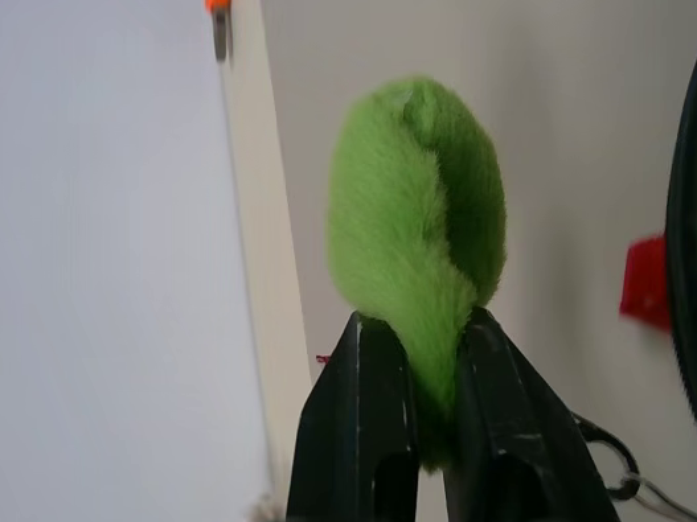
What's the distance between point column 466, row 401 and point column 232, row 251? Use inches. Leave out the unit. 23
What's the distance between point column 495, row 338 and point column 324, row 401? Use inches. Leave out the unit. 1
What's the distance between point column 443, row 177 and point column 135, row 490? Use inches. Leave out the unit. 24
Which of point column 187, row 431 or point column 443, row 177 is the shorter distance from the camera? point column 443, row 177
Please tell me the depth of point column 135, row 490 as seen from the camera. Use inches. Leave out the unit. 22
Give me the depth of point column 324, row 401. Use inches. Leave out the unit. 3
